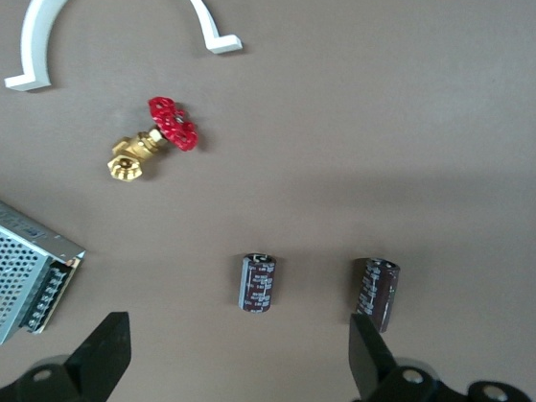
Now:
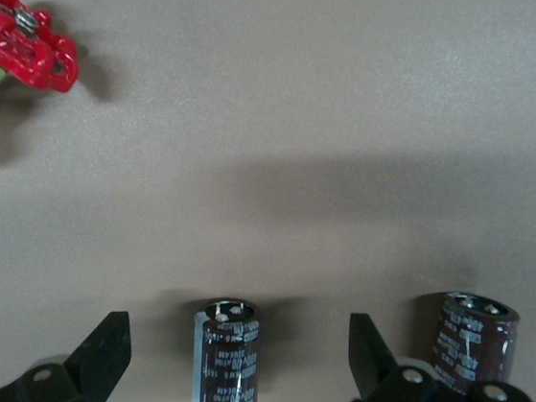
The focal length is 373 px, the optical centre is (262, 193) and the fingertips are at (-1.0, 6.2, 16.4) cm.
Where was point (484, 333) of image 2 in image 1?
[382, 275]
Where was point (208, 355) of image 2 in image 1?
[250, 277]
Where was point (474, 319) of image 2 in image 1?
[377, 268]
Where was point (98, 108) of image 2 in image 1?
[201, 155]
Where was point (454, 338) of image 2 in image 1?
[368, 278]
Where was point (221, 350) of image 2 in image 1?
[256, 274]
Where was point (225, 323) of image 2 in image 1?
[258, 262]
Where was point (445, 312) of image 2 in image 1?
[366, 265]
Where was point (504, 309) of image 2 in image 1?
[394, 265]
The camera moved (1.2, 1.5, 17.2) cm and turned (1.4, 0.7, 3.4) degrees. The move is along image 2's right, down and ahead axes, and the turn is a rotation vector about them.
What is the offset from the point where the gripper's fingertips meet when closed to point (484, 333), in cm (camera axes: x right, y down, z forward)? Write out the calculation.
Same point in image 1: (382, 275)
Lens distortion: small
With the camera's turn undone = (382, 275) rotated by (-1.4, -0.7, -3.4) degrees = (383, 277)
Disparity in x = 383 - 484 = -101 px
Pixels from centre = 383 - 262 = 121 px
Depth = (focal length · move right - pixels from centre · move ahead) / disparity = (373 · 1.2 - 121 · 17.2) / (-101) = (447.6 - 2081.2) / (-101) = -1633.6 / (-101) = 16.2 cm
Right of the camera = (x - centre x) · depth / focal length = (484 - 262) · 16.2 / 373 = 9.6 cm
Down from the camera = (y - centre y) · depth / focal length = (333 - 193) · 16.2 / 373 = 6.1 cm
Offset = (right, down, depth) - fingertips = (9.6, 6.1, 16.2) - (-1.0, 6.2, 16.4) = (10.6, -0.1, -0.2) cm
Between the fingers? no
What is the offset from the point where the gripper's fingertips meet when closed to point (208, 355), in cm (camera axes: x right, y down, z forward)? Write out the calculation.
Same point in image 1: (250, 277)
Lens distortion: small
With the camera's turn undone = (250, 277) rotated by (-1.4, -0.7, -3.4) degrees = (251, 287)
Disparity in y = 287 - 355 = -68 px
Pixels from centre = 287 - 193 = 94 px
Depth = (focal length · move down - pixels from centre · move ahead) / disparity = (373 · 1.5 - 94 · 17.2) / (-68) = (559.5 - 1616.8) / (-68) = -1057.3 / (-68) = 15.5 cm
Right of the camera = (x - centre x) · depth / focal length = (208 - 262) · 15.5 / 373 = -2.2 cm
Down from the camera = (y - centre y) · depth / focal length = (355 - 193) · 15.5 / 373 = 6.7 cm
Offset = (right, down, depth) - fingertips = (-2.2, 6.7, 15.5) - (-1.0, 6.2, 16.4) = (-1.2, 0.5, -0.9) cm
Between the fingers? yes
